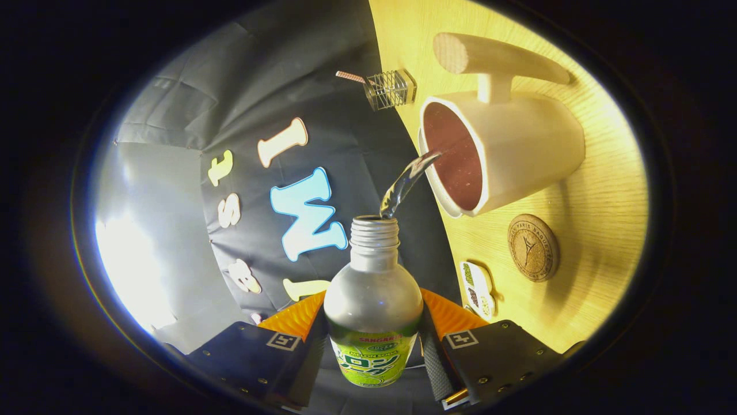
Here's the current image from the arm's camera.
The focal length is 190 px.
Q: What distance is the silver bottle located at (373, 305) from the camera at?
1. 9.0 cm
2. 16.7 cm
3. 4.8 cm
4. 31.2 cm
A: 1.
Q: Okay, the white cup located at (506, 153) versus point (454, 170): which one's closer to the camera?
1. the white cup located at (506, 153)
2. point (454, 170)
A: 1.
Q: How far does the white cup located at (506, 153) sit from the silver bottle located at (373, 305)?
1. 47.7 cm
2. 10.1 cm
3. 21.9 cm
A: 2.
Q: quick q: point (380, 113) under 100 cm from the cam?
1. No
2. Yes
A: 2.
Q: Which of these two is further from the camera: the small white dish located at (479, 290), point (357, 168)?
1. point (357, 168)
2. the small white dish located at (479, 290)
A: 1.
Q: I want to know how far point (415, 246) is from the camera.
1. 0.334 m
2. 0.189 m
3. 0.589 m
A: 3.
